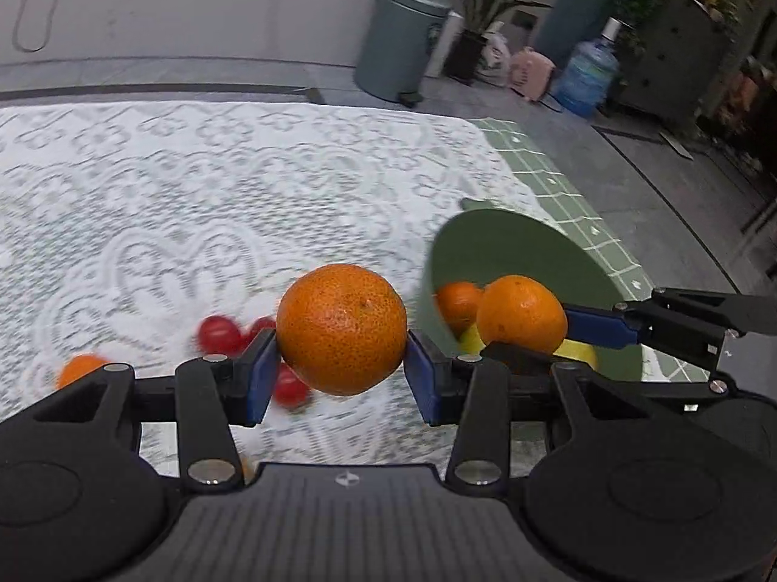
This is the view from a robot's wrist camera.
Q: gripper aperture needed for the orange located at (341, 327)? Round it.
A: 4 cm
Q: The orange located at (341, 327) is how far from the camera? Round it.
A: 13 cm
